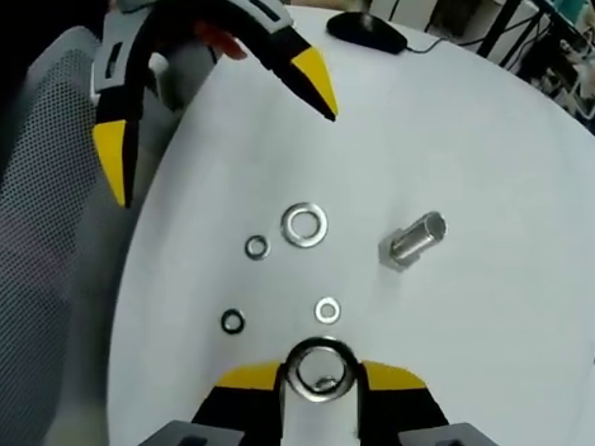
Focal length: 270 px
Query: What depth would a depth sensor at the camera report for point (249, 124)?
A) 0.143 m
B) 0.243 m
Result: B)
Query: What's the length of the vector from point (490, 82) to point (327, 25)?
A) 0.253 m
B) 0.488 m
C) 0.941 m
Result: A)
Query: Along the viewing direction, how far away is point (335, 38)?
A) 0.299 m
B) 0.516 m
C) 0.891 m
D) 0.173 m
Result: A)
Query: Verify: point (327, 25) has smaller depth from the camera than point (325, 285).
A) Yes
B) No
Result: B)
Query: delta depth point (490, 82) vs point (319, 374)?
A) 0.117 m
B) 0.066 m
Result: A)
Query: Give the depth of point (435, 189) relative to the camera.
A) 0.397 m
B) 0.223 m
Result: B)
